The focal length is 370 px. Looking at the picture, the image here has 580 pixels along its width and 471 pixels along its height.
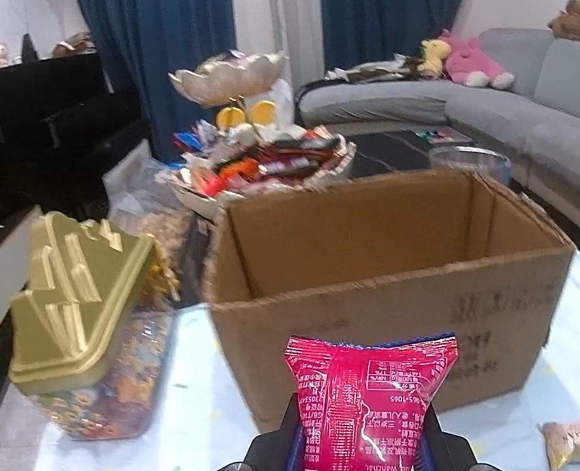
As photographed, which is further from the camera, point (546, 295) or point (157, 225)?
point (157, 225)

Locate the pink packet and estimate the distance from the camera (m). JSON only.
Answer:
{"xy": [367, 425], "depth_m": 0.084}

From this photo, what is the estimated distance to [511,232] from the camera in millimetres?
262

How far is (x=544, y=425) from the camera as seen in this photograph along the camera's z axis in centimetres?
21.1

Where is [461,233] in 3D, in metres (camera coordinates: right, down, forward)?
(0.167, -0.006, 0.336)

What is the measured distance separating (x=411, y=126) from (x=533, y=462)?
1862 millimetres

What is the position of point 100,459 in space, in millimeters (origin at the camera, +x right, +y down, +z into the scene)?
(-192, 192, 266)

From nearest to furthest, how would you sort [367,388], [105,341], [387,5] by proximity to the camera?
[367,388], [105,341], [387,5]

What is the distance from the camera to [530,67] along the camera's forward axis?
171.3 centimetres

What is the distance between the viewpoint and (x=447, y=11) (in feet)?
7.336

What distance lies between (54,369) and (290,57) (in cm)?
256.3

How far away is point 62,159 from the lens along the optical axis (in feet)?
4.929

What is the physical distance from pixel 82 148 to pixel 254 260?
1761 mm

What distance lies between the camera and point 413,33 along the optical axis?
234.4 centimetres

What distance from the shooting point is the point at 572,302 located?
12.84 inches

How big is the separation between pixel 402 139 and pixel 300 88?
1.739 metres

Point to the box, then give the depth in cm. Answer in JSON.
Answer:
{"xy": [394, 288], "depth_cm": 18.4}

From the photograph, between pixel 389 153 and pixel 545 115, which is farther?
pixel 545 115

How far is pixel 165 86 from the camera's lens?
232.0 centimetres
